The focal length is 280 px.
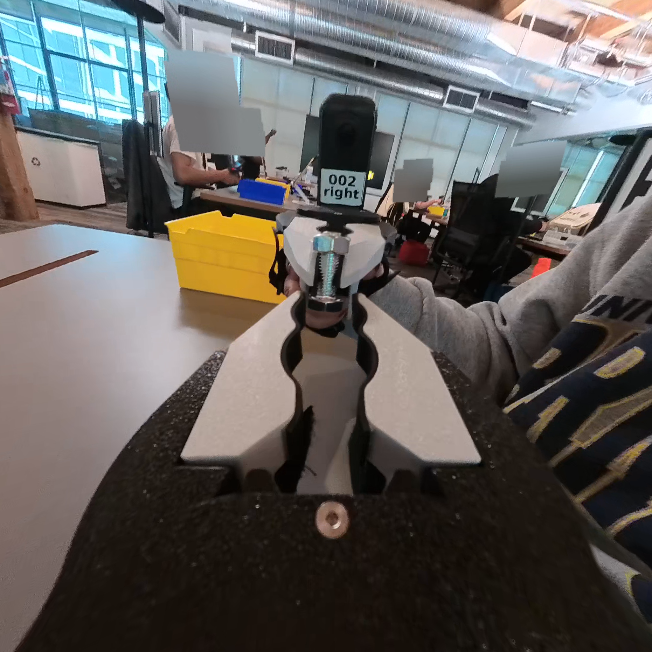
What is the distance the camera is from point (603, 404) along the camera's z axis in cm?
20.5

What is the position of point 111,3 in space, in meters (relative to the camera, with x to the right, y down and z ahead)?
(-2.670, -4.036, 3.510)

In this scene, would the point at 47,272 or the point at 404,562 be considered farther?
the point at 47,272

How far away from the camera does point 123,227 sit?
3.132m

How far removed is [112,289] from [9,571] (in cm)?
36.8

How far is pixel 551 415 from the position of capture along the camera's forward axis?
0.755 ft

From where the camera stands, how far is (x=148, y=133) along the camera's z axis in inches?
63.52

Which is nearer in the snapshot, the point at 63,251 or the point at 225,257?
the point at 225,257

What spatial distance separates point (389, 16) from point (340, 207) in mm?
5136

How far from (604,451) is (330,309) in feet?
0.733

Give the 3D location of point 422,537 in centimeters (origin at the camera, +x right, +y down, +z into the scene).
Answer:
(1.6, 3.5, 4.8)

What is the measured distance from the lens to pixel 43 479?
18.1 centimetres

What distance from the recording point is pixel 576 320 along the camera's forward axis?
25.6cm

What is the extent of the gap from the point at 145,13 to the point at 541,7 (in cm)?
476.5

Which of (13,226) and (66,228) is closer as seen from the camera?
(66,228)

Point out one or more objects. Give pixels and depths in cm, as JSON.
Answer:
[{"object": "grey sleeve", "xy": [484, 333], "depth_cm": 34.7}, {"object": "yellow bin", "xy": [225, 256], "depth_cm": 43.2}, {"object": "grey table", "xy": [84, 351], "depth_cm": 29.2}, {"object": "silver bolt", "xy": [330, 269], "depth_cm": 13.1}]

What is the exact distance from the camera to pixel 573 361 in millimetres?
256

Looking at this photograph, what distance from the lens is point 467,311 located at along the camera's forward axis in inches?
14.31
